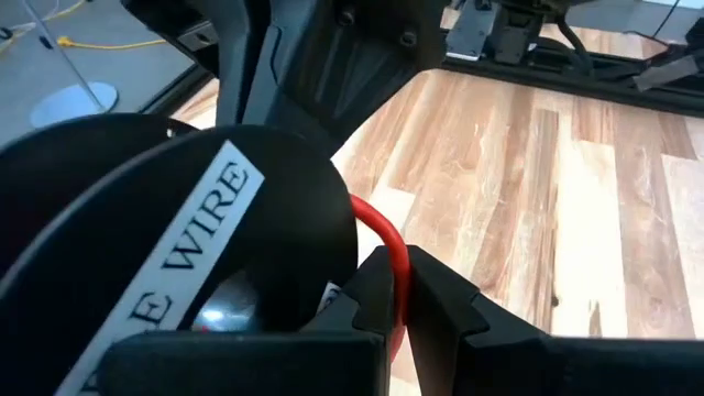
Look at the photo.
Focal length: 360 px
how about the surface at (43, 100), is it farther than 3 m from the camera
no

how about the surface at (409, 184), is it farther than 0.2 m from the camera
yes

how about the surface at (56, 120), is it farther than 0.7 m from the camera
yes

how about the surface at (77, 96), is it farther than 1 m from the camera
yes

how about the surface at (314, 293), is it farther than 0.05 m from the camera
yes

